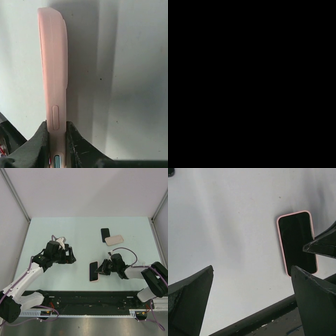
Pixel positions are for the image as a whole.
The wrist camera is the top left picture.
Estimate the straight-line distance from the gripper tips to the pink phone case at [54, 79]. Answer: 5.5 cm
